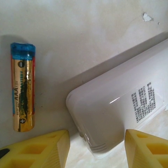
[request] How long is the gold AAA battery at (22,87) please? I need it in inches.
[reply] 1.7 in.
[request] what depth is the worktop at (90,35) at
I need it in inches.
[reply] 3.2 in.
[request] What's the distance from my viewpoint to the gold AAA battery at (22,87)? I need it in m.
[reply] 0.063 m.
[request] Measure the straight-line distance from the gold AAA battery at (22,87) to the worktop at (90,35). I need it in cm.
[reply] 4.7 cm.
